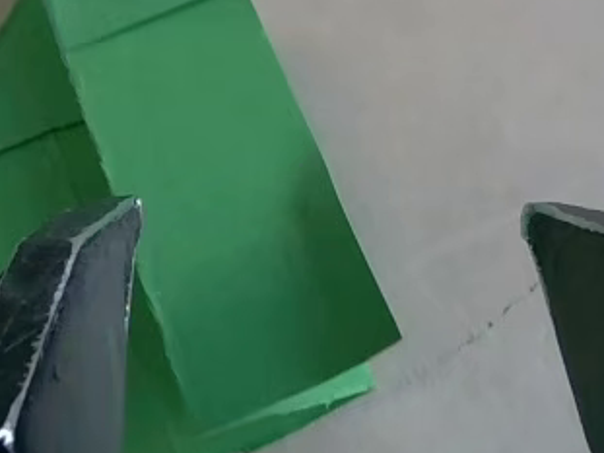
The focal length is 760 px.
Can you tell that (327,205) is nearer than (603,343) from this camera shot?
No

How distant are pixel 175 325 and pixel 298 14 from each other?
0.079 m

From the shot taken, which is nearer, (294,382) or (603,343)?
(603,343)

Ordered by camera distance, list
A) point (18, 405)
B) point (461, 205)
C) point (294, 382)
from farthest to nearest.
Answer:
1. point (461, 205)
2. point (294, 382)
3. point (18, 405)

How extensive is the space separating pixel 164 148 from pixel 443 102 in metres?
0.060

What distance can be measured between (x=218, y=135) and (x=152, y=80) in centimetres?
1.5

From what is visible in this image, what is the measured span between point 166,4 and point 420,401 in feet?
0.261

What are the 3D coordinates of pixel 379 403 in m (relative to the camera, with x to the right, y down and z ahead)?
(0.012, 0.028, 0.128)

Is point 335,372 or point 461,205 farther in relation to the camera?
point 461,205

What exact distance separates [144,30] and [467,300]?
7.3 centimetres

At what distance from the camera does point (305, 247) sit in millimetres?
117

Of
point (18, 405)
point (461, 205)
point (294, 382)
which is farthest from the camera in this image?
point (461, 205)

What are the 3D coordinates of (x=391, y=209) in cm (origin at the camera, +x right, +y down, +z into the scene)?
(1.7, -0.3, 14.5)

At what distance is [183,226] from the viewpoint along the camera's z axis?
118 millimetres

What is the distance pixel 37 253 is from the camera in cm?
7.8

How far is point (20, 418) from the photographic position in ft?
0.204

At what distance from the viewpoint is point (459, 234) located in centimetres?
14.1

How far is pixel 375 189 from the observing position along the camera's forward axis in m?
0.146

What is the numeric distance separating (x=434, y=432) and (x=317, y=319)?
2.8 cm

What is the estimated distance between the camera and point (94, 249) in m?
0.083

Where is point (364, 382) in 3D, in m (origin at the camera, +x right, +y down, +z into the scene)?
(0.010, 0.025, 0.129)

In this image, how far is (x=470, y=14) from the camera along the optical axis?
0.159 meters

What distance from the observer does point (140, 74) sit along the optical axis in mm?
126
